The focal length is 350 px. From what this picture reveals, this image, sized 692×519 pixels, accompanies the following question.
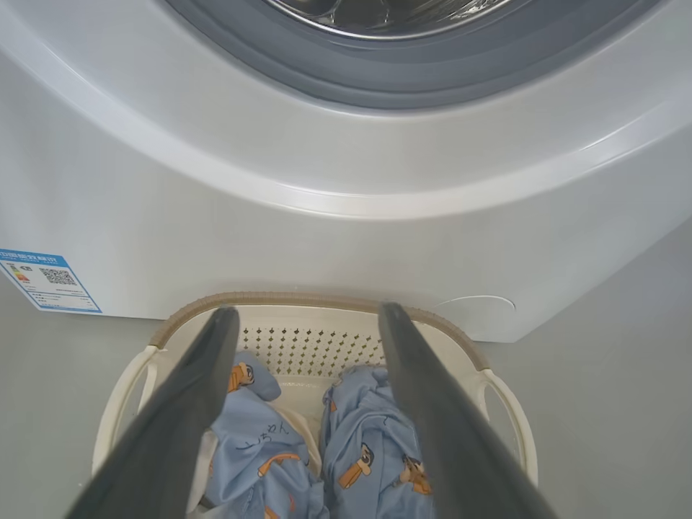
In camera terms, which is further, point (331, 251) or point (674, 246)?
point (674, 246)

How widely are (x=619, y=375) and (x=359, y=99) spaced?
1.789ft

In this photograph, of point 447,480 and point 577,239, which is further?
point 577,239

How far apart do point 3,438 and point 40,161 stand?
11.32 inches

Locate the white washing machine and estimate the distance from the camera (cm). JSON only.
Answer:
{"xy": [290, 215], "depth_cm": 26.6}

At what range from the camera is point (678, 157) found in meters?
0.241

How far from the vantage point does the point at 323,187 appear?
0.264 m

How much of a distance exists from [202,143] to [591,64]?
0.235m

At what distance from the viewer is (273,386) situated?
1.137 feet

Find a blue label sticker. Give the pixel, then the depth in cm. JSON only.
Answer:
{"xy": [42, 280], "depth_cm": 31.1}

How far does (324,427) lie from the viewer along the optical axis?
35.2 centimetres

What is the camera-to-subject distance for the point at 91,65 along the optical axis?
177 millimetres

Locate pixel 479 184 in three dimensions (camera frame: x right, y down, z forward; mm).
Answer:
(97, -55, 269)

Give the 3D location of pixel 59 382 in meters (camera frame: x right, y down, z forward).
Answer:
(-0.299, 0.129, 0.347)

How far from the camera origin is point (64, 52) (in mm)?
170

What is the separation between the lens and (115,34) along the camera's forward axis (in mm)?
168

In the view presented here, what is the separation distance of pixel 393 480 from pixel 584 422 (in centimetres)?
29.2

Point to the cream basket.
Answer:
(506, 404)

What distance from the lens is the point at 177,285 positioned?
332 mm

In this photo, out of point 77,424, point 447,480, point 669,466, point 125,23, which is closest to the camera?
point 447,480
